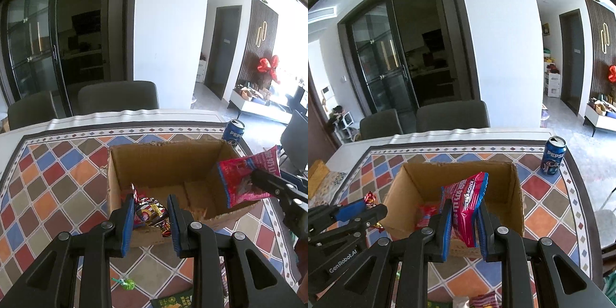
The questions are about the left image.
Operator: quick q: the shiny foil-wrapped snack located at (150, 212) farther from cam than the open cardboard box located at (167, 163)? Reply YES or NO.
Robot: NO.
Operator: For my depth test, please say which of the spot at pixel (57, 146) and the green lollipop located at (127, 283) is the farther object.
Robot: The spot at pixel (57, 146).
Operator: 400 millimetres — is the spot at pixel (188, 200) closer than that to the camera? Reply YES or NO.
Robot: YES.
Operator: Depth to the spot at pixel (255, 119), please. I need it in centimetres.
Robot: About 217.3 centimetres.
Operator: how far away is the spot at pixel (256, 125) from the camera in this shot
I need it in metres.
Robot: About 2.052 metres.
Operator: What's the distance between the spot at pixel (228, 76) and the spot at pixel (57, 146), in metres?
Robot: About 2.807 metres.
